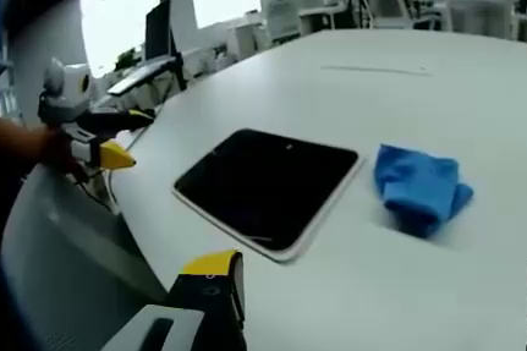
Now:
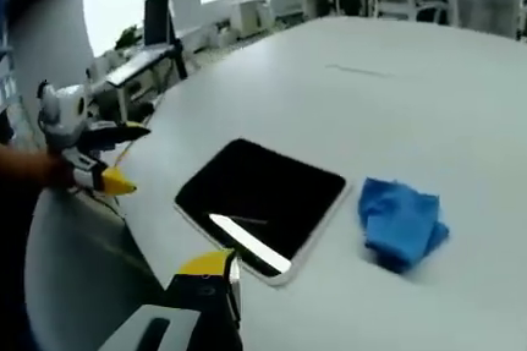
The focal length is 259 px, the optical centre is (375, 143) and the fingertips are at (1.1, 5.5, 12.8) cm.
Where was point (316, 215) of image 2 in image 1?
[327, 189]
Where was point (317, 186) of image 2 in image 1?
[328, 162]
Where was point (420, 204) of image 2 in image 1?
[438, 168]
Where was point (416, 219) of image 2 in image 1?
[436, 181]
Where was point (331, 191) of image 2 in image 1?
[344, 166]
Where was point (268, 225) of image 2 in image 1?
[275, 201]
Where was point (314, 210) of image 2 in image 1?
[326, 185]
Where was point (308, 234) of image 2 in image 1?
[319, 207]
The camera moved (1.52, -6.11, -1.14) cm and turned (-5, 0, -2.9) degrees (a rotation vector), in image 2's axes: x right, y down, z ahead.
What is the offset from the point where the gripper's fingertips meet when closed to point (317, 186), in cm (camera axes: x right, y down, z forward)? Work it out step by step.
In image 1: (328, 162)
Lens distortion: small
Corrected for the turn = (328, 162) rotated by (5, 0, 2.9) degrees = (328, 137)
Shift in y = 137 - 186 = -49 px
Pixels from centre = 137 - 143 = -6 px
Depth = (focal length × move down - pixels from centre × move ahead) / shift = (259 × (-6.11) - (-6) × (-1.14)) / (-49) = (-1582.49 - 6.84) / (-49) = -1589.33 / (-49) = 32.4 cm
Right of the camera ≈ -7.4 cm
Down from the camera ≈ 5.6 cm
From the fingertips = (right, down, depth) - fingertips = (-7.4, 5.6, 32.4) - (1.1, 5.5, 12.8) = (-8.5, 0.1, 19.6) cm
Between the fingers? no
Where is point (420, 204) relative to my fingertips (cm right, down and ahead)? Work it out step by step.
In image 1: (438, 168)
Lens distortion: small
Corrected for the turn = (438, 168) rotated by (5, 0, 2.9) degrees = (437, 148)
Shift in y = 148 - 204 = -56 px
Pixels from centre = 148 - 143 = 5 px
Depth = (focal length × move down - pixels from centre × move ahead) / shift = (259 × (-6.11) - 5 × (-1.14)) / (-56) = (-1582.49 - (-5.7)) / (-56) = -1576.79 / (-56) = 28.2 cm
Right of the camera ≈ 5.0 cm
Down from the camera ≈ 6.9 cm
From the fingertips = (right, down, depth) - fingertips = (5.0, 6.9, 28.2) - (1.1, 5.5, 12.8) = (3.9, 1.4, 15.4) cm
Between the fingers? no
